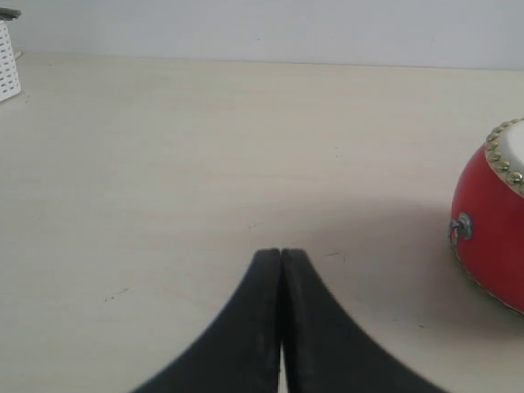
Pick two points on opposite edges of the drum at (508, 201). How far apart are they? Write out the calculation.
True size ≈ 12.9 cm
Edge pixels: (508, 121), (508, 306)
Apparent size = 306 - 121 = 185 px
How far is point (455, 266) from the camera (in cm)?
35.2
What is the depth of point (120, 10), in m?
0.624
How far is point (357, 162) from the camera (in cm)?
46.4
